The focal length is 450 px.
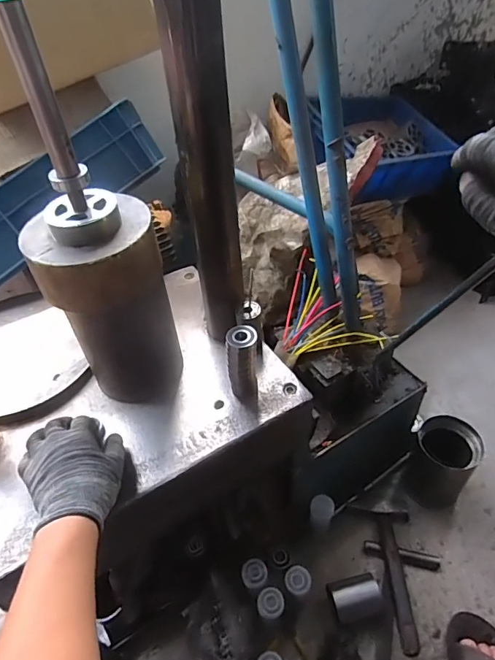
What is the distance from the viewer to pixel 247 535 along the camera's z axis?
869 millimetres

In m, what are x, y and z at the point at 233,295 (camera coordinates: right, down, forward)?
(-0.021, -0.050, 0.657)

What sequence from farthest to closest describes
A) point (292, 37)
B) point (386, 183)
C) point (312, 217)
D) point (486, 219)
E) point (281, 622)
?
point (386, 183)
point (281, 622)
point (312, 217)
point (292, 37)
point (486, 219)

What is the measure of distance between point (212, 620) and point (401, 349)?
2.780ft

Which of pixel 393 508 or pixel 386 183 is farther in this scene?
pixel 386 183

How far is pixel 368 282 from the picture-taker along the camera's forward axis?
118.4cm

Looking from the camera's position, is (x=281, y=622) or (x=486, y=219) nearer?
(x=486, y=219)

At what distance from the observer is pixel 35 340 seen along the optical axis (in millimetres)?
715

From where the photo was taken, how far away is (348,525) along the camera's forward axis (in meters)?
0.926

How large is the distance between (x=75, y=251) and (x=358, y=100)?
116.1 centimetres

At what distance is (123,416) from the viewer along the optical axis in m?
0.633

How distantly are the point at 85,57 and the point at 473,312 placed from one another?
1183 millimetres

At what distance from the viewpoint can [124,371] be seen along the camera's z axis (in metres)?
0.611

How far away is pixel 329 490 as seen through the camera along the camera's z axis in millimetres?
946

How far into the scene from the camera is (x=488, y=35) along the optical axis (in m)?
1.437

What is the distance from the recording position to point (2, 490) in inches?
22.22

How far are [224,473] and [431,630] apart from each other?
0.456 m

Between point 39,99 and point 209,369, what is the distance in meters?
0.406

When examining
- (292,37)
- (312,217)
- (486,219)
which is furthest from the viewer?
(312,217)

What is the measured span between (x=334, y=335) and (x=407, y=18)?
110.1 centimetres

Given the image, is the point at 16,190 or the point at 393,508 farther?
the point at 393,508

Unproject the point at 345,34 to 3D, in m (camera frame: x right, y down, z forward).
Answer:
(0.264, -0.795, 1.221)

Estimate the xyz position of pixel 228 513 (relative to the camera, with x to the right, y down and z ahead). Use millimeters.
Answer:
(-36, 352, 861)
